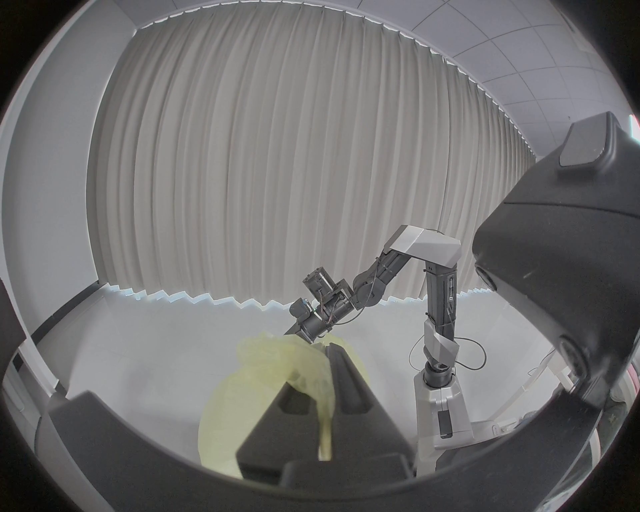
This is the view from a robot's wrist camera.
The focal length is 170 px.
Q1. Which is farther out, the spot at [438, 400] or the spot at [254, 176]?
A1. spot at [254, 176]

Q2. how far away is the spot at [184, 244] from the camera in this shot
In cm, please. Digits only.
A2. 111

Q3. Roughly how much farther back than the spot at [184, 136] is the spot at [169, 250] (cm)? Digits only.
A3. 25

